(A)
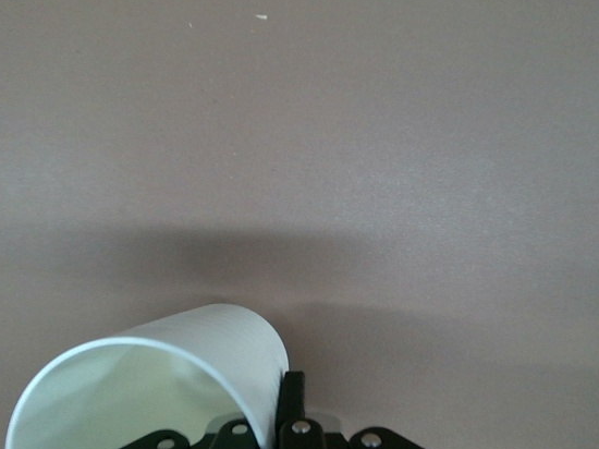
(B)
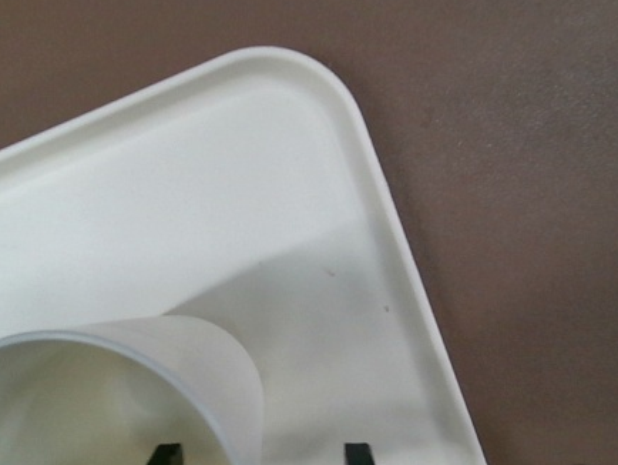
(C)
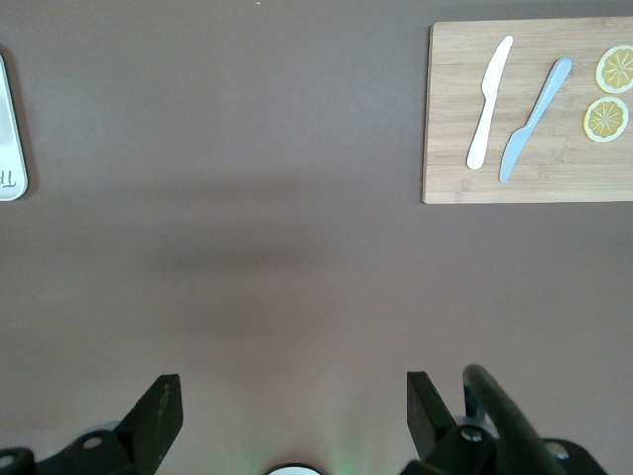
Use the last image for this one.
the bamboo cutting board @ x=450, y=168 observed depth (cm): 53.4
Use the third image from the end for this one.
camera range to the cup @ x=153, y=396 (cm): 17.5
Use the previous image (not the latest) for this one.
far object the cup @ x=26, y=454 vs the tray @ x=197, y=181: tray
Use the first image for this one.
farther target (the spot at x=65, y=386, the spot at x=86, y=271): spot at x=86, y=271
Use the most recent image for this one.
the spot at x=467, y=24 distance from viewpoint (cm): 49.1
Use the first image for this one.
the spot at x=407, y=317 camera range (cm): 21.7
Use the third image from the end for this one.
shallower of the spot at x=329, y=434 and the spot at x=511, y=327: spot at x=329, y=434
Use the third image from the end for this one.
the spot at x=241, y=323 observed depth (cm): 17.1
